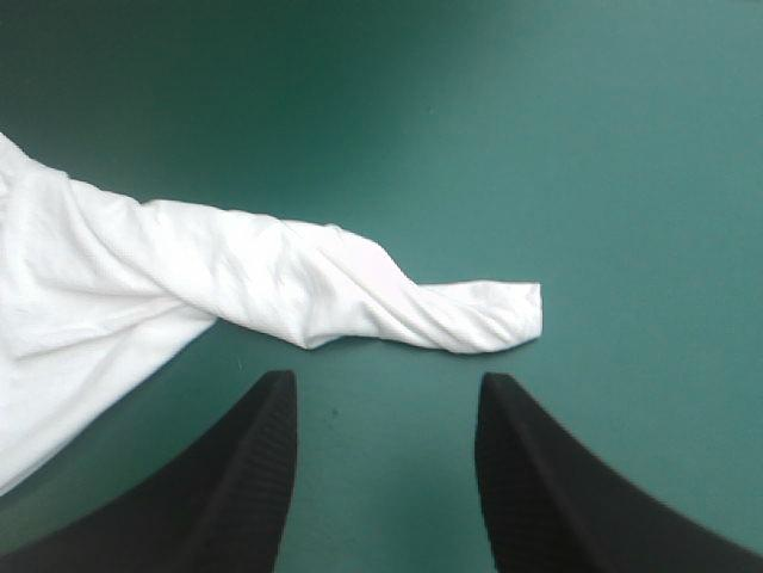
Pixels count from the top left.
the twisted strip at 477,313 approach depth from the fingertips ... 24.9 cm
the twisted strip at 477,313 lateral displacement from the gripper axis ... 6.2 cm to the right
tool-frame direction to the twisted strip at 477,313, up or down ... down
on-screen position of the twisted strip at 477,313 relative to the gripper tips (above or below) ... above
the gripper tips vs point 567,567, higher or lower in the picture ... higher
